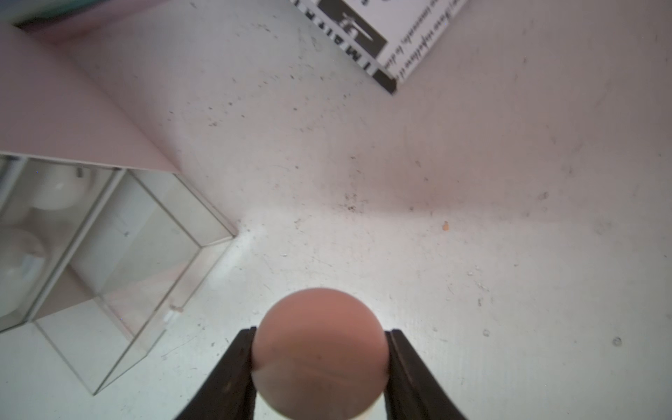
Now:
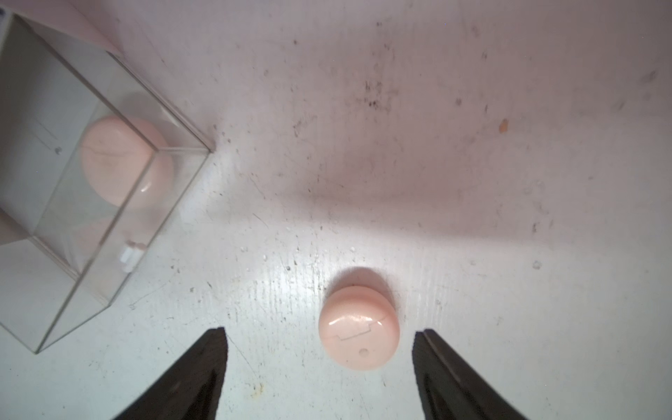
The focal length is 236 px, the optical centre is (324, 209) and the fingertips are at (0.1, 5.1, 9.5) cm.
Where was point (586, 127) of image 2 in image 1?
[505, 228]
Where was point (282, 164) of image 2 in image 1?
[287, 248]
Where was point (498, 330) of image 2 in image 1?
[463, 389]
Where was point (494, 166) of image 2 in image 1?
[442, 254]
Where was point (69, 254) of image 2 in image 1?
[121, 312]
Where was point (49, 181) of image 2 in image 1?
[116, 256]
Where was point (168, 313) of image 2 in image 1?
[192, 364]
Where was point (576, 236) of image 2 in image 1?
[513, 310]
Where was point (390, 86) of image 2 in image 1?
[362, 197]
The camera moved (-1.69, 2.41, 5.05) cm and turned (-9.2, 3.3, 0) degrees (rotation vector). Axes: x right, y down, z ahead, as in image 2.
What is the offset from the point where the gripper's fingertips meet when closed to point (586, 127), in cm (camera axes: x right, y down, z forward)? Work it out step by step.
Same point in image 1: (505, 228)
Lens distortion: small
Without the rotation = (505, 228) rotated by (9.2, -3.3, 0) degrees = (484, 190)
Disparity in x = 484 - 586 = -102 px
Pixels from centre = 484 - 324 = 160 px
Depth = (focal length * move right - pixels from centre * move ahead) / disparity = (236 * (-1.69) - 160 * 5.05) / (-102) = (-398.84 - 808) / (-102) = -1206.84 / (-102) = 11.8 cm
Right of the camera ~ 13.2 cm
Down from the camera ~ -3.9 cm
From the fingertips = (right, down, depth) - fingertips = (13.2, -3.9, 11.8) - (0.1, 5.1, 9.5) = (13.1, -9.0, 2.3) cm
Between the fingers? no
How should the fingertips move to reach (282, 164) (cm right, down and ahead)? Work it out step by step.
Same point in image 1: (287, 248)
Lens distortion: small, but non-square pixels can throw off triangulation
Depth ~ 14.3 cm
Right of the camera = (x - centre x) * depth / focal length = (282 - 324) * 14.3 / 236 = -2.5 cm
Down from the camera = (y - centre y) * depth / focal length = (164 - 209) * 14.3 / 236 = -2.7 cm
From the fingertips = (right, down, depth) - fingertips = (-2.5, -2.7, 14.3) - (0.1, 5.1, 9.5) = (-2.6, -7.8, 4.8) cm
Between the fingers? no
